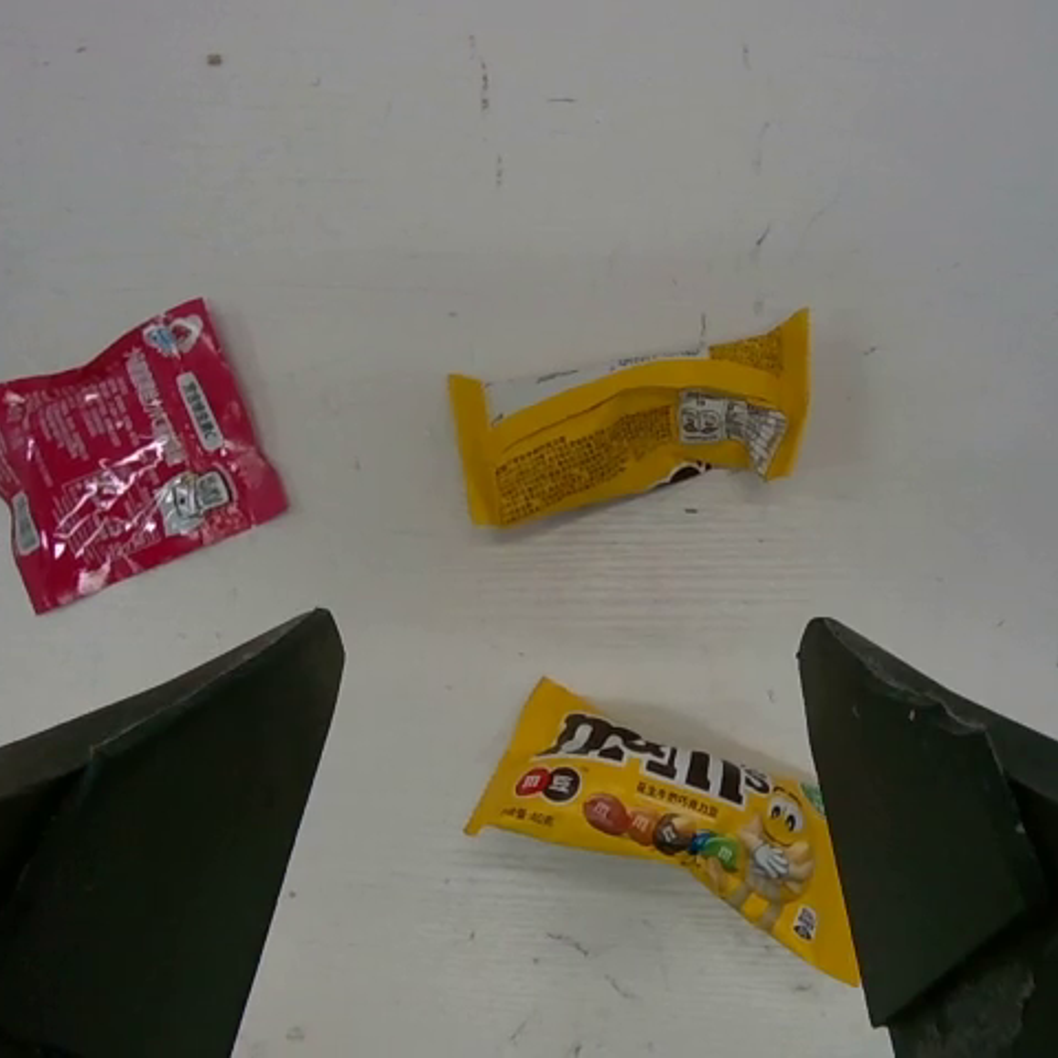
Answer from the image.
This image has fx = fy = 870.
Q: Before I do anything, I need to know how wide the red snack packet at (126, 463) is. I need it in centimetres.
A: 9.8 cm
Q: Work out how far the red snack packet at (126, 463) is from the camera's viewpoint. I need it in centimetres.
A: 32.3 cm
